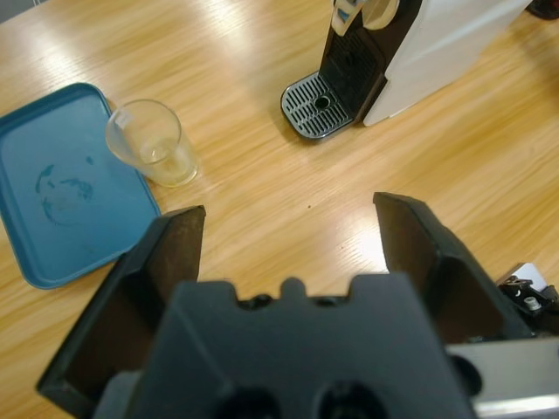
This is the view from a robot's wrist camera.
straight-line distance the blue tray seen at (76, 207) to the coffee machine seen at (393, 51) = 39.3 cm.
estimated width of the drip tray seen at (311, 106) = 7.3 cm.
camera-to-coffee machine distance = 23.1 cm.
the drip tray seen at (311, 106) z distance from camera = 34.1 cm.
